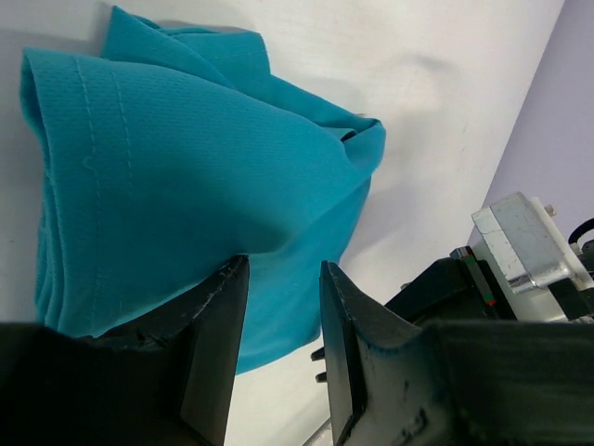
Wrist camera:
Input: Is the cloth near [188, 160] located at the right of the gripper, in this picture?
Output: no
